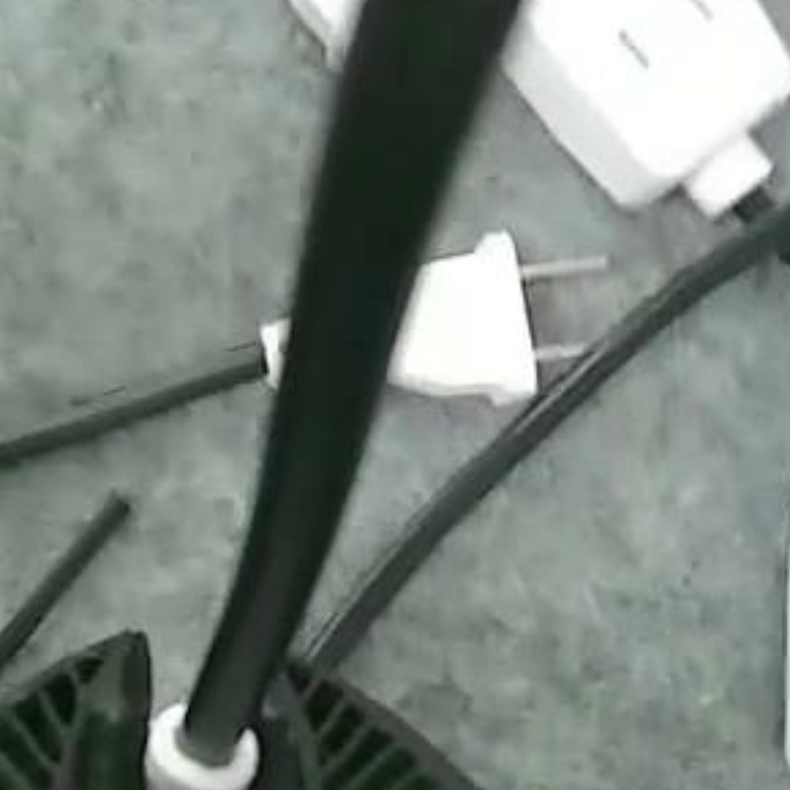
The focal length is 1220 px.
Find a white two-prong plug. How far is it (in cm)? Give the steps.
Pixel: (464, 344)
Endpoints: (477, 394), (514, 249)
Size in the image = √((514 - 477)² + (394 - 249)²) = 150 px
Real size ≈ 2.2 cm
Distance from the camera = focal length · real size / size in the image = 1220 · 2.2 / 150 = 17.9 cm
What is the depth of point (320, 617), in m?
0.184
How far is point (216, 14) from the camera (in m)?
0.195
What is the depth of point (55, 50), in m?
0.193
